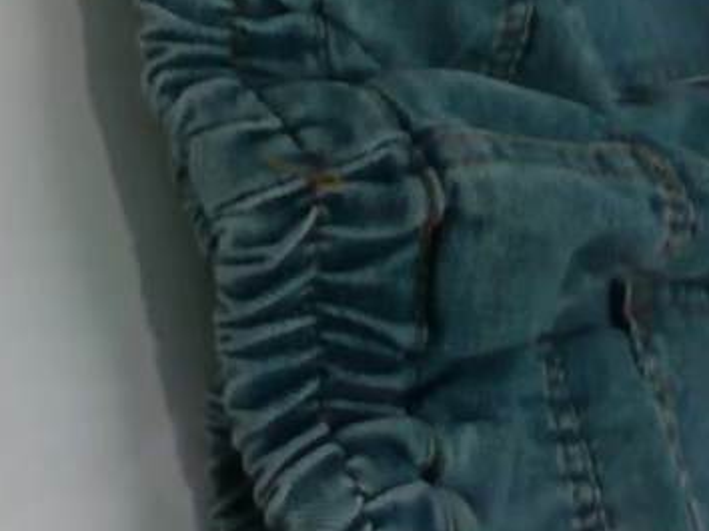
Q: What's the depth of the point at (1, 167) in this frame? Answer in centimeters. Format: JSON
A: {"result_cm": 26.6}
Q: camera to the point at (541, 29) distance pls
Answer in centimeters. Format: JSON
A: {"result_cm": 35.6}
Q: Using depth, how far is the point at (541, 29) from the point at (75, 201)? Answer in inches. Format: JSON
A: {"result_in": 6.0}
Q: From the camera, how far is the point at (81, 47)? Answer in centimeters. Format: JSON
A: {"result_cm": 28.8}
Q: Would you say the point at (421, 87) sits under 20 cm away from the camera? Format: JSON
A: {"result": false}
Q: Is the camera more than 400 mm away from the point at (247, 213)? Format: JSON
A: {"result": false}
